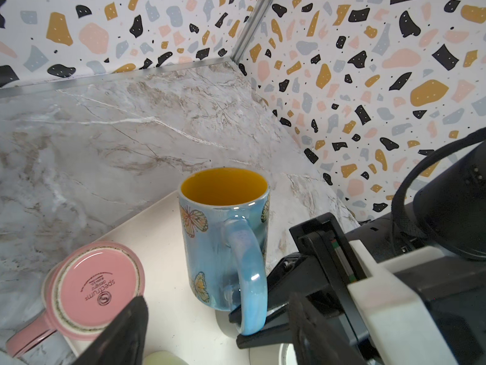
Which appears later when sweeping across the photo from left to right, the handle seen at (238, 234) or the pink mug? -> the handle
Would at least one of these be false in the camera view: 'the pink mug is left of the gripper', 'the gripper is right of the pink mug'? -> no
